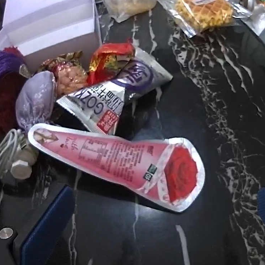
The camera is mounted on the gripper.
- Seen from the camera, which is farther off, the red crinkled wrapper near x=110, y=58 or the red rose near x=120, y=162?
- The red crinkled wrapper
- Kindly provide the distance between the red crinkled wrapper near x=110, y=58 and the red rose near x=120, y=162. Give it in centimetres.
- 10.7 cm
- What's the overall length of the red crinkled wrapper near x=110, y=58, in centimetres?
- 5.8 cm
